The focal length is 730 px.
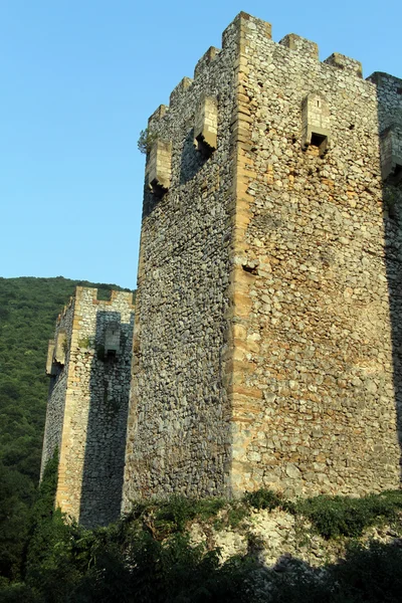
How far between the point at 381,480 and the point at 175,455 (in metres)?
3.38

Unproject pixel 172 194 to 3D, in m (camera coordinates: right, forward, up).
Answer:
(-0.56, 14.41, 2.11)

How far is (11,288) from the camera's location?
75938 millimetres

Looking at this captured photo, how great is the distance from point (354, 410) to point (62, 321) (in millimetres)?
15114

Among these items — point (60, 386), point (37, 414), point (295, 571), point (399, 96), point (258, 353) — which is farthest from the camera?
point (37, 414)

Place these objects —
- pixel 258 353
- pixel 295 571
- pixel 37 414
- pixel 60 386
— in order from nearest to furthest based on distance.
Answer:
pixel 295 571 → pixel 258 353 → pixel 60 386 → pixel 37 414

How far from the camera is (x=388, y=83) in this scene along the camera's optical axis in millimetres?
14672

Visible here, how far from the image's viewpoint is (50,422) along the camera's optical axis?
24297 mm

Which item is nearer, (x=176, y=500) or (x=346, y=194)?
(x=176, y=500)

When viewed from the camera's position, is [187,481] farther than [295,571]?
Yes

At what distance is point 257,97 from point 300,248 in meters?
2.79

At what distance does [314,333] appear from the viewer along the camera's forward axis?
12.0m

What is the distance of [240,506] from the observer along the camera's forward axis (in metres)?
10.2

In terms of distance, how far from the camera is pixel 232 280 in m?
11.6

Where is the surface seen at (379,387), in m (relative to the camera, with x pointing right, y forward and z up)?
(3.03, 12.45, -1.46)

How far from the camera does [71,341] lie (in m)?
22.7

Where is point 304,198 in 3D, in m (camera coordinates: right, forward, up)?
(1.79, 12.72, 1.79)

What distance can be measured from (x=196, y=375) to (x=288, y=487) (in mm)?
2396

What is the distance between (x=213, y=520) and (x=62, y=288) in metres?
68.1

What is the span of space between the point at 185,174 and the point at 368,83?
406cm

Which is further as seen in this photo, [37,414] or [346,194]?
[37,414]

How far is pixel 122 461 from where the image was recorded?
71.4 ft

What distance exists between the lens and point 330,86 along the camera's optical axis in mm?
13766
